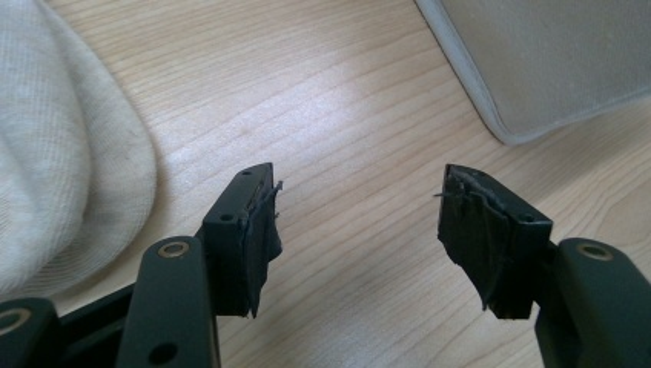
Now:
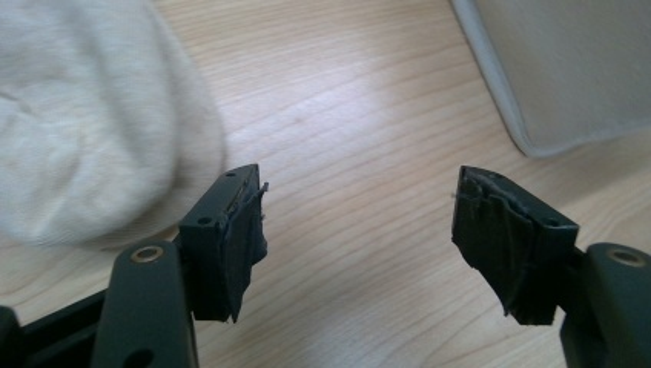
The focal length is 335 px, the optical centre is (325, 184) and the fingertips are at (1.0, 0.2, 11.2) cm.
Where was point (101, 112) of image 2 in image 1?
out of view
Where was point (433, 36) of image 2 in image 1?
[389, 22]
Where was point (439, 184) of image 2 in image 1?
[411, 185]
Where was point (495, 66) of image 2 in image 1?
[460, 50]
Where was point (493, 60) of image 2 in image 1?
[457, 43]
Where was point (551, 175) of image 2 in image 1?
[534, 161]
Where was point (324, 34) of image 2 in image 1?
[267, 33]
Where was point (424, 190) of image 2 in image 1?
[394, 194]
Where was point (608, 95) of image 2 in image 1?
[582, 70]
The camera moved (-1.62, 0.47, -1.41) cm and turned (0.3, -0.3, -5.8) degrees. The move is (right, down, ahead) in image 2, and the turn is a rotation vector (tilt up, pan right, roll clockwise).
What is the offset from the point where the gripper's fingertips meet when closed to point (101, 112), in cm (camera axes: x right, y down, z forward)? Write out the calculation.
Match in image 1: out of view, so can't triangulate
Depth by eye: about 10.4 cm
Right of the camera = (x - centre x) * depth / focal length = (101 - 325) * 10.4 / 335 = -7.0 cm
Down from the camera = (y - centre y) * depth / focal length = (112 - 184) * 10.4 / 335 = -2.2 cm
Offset = (right, down, depth) - fingertips = (-7.0, -2.2, 10.4) - (1.0, 0.2, 11.2) = (-8.0, -2.4, -0.8) cm
Between the fingers? no
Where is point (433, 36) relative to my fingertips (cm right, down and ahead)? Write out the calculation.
Match in image 1: (389, 22)
Lens distortion: small
With the camera's turn undone = (389, 22) rotated by (-0.3, 0.3, 5.8) degrees = (407, 31)
Disparity in x = 407 - 433 = -26 px
Pixels from centre = 407 - 325 = 82 px
Depth = (focal length * move right - pixels from centre * move ahead) / disparity = (335 * (-1.62) - 82 * (-1.41)) / (-26) = (-542.7 - (-115.62)) / (-26) = -427.08 / (-26) = 16.4 cm
Right of the camera = (x - centre x) * depth / focal length = (433 - 325) * 16.4 / 335 = 5.3 cm
Down from the camera = (y - centre y) * depth / focal length = (36 - 184) * 16.4 / 335 = -7.2 cm
Offset = (right, down, depth) - fingertips = (5.3, -7.2, 16.4) - (1.0, 0.2, 11.2) = (4.3, -7.4, 5.2) cm
Between the fingers? no
